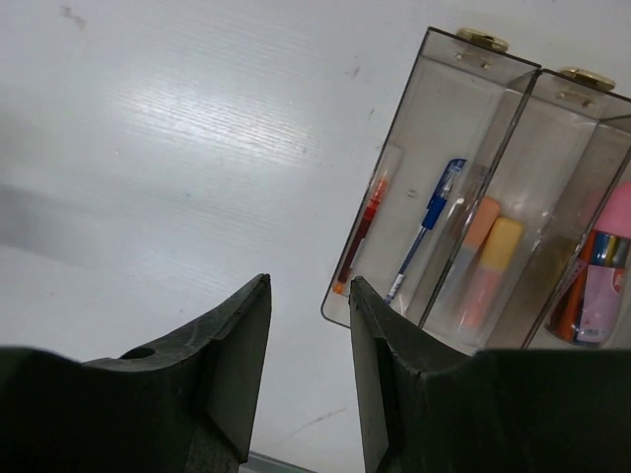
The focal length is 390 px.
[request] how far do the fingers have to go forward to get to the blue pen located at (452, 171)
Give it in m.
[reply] 0.169
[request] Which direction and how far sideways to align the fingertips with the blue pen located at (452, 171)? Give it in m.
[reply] right 0.112
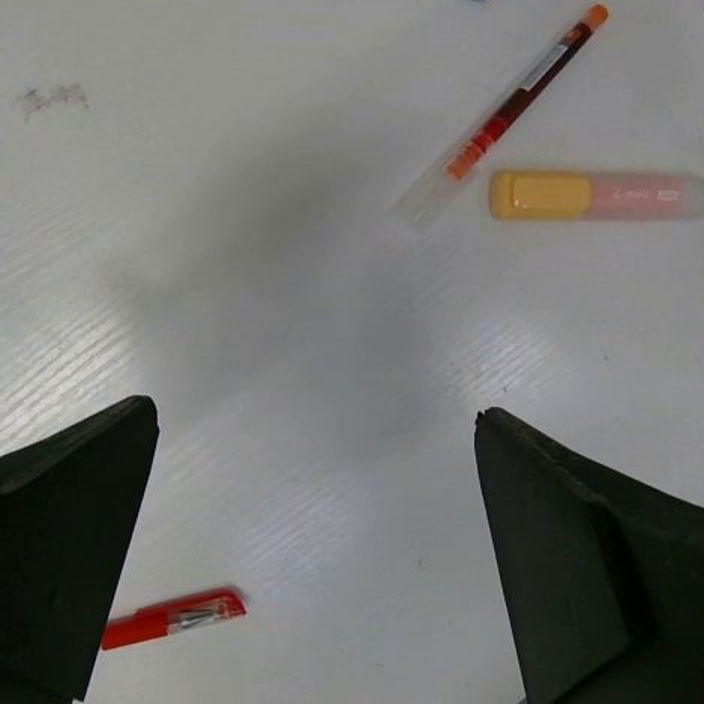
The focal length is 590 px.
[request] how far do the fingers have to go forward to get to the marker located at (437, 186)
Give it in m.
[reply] 0.156
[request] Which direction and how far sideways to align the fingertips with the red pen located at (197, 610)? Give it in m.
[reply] left 0.060
